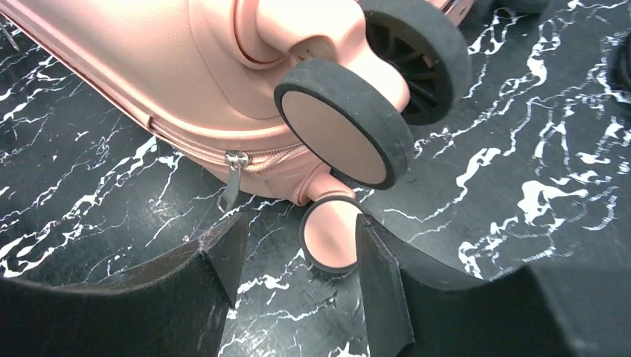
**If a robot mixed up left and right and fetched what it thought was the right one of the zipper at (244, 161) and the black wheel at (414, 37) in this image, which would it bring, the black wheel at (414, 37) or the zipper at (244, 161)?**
the zipper

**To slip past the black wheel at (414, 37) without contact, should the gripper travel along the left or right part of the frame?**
left

